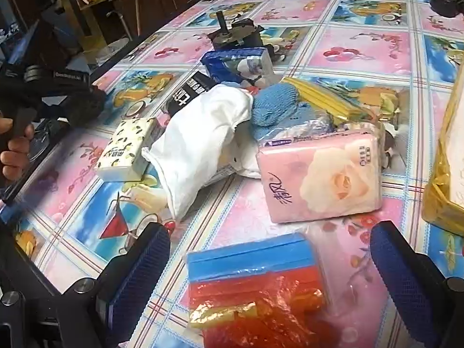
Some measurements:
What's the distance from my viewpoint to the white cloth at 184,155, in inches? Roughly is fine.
9

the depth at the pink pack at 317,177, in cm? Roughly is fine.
19

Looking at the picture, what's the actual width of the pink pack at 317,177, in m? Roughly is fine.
0.08

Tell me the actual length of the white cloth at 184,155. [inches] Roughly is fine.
4

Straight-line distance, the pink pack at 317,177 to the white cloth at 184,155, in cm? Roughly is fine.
10

